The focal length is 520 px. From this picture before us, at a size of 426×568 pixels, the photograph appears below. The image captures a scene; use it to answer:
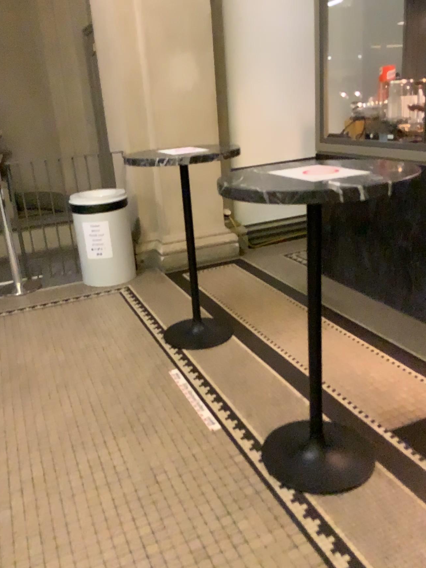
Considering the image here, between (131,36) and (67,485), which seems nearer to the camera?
(67,485)

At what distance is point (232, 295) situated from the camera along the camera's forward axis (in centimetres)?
374

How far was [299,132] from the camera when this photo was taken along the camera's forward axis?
4.96 meters

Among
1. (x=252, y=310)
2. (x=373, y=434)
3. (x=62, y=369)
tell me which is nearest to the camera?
(x=373, y=434)

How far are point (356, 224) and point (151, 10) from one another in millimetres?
2212

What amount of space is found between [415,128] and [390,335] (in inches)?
55.7

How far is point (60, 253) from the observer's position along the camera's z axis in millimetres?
4502

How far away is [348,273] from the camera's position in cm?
373

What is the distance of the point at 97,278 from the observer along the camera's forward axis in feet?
13.6

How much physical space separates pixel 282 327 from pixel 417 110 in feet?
5.56

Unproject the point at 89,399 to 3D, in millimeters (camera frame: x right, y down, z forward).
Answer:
(-609, 570, 2578)

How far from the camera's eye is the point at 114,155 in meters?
4.79

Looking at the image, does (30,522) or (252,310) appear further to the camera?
(252,310)

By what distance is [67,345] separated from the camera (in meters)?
3.19

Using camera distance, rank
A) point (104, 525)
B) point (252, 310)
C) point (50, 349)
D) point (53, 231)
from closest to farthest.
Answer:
point (104, 525), point (50, 349), point (252, 310), point (53, 231)

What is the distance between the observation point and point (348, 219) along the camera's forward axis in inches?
143

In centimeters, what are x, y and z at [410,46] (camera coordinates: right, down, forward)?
(148, -178, 385)

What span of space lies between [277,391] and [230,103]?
296cm

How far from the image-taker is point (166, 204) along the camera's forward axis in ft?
14.4

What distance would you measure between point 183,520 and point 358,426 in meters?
0.85

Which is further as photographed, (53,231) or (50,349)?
(53,231)

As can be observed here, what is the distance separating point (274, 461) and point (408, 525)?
52 centimetres

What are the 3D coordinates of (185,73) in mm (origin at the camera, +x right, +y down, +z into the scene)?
(-217, -1689, 4112)
